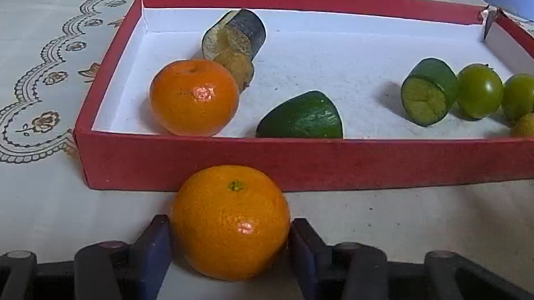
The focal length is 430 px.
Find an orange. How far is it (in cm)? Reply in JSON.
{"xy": [227, 216], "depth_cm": 13.0}
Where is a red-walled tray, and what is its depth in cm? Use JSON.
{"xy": [123, 151], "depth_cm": 17.3}
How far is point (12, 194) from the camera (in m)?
0.18
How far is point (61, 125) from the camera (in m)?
0.23
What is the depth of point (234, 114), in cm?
21.6
